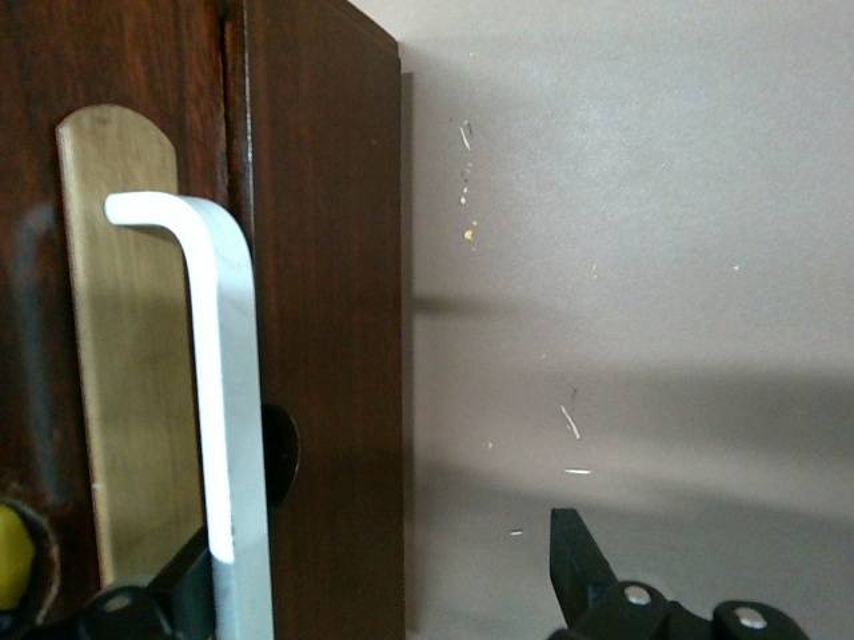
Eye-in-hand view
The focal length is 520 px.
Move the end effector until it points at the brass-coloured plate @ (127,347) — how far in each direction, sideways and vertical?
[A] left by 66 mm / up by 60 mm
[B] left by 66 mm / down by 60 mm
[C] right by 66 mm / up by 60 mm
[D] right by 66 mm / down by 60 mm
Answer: [A]
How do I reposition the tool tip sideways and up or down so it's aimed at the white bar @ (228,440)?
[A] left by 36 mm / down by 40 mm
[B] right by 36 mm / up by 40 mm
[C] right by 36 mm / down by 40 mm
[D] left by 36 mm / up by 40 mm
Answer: [D]
